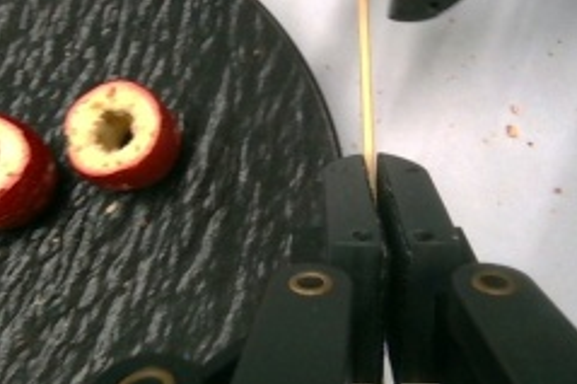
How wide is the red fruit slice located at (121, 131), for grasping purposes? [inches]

1.2 inches

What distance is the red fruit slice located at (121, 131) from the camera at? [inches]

5.7 inches

